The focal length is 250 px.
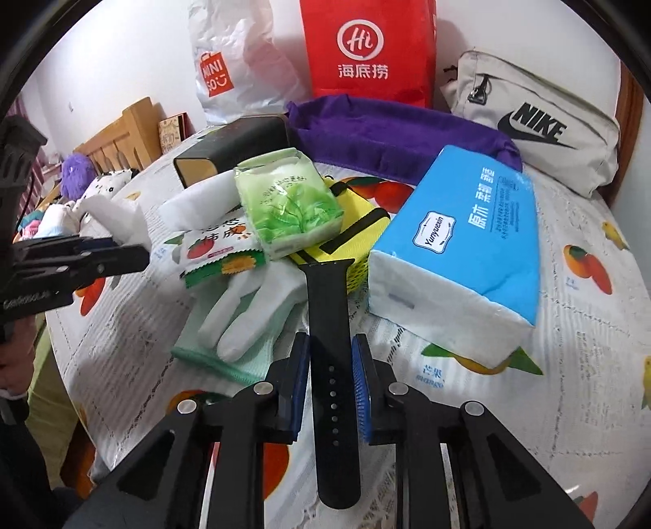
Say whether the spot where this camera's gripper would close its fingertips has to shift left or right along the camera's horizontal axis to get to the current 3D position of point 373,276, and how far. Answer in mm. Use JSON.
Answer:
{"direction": "right", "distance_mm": 21}

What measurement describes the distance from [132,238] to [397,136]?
0.348 meters

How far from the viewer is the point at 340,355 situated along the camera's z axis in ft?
0.373

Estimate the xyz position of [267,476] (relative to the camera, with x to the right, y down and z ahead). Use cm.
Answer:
(-3.2, 10.3, 9.5)

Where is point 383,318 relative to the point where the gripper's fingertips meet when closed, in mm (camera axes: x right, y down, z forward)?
(31, -12, 18)

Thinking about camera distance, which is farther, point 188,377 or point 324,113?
point 324,113

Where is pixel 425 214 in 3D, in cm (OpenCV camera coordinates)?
(4.9, -3.2, 12.1)

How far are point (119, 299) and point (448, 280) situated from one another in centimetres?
26.1

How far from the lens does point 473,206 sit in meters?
0.121

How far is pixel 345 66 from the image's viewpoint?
337 millimetres

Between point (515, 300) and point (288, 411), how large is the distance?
0.332 feet

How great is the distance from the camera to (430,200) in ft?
0.424

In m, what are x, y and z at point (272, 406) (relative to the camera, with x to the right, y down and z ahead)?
(-0.019, 0.043, 0.074)

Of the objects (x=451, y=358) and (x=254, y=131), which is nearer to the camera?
(x=451, y=358)

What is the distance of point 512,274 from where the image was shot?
94 mm

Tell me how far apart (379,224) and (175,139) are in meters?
0.917

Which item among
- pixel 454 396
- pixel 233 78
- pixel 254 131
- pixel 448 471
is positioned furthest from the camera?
pixel 233 78

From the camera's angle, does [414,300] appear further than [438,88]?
No

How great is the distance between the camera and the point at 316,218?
0.150 meters

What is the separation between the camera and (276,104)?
1.319 feet

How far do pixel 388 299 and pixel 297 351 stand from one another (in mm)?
58

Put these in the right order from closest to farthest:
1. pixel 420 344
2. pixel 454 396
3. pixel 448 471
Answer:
pixel 448 471, pixel 454 396, pixel 420 344

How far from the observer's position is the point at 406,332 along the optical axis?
143mm

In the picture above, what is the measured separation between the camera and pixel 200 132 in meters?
0.458

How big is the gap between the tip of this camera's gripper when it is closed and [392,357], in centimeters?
3.4

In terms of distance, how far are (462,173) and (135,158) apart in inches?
49.19

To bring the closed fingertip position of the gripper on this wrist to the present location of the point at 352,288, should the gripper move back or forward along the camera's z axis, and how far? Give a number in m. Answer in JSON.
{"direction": "forward", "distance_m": 0.027}
